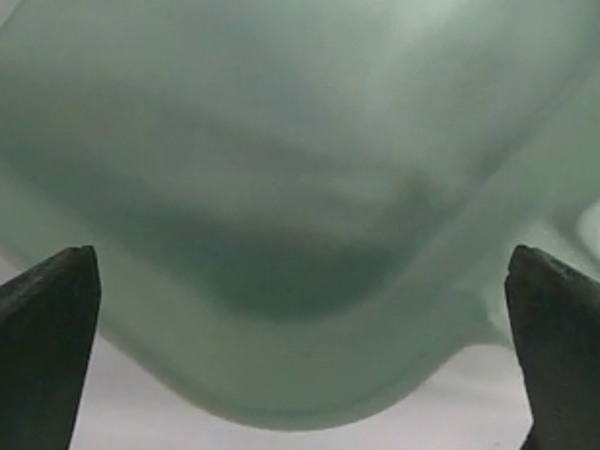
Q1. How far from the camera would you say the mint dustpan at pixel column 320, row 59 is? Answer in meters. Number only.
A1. 0.158

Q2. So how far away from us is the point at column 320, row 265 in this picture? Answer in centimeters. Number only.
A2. 18.0

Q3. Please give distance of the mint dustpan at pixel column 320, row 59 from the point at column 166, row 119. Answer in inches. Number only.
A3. 1.4

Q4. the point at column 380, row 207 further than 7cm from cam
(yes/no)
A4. yes

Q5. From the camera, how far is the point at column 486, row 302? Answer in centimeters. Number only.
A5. 17.0

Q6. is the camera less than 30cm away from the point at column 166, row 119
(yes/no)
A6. yes

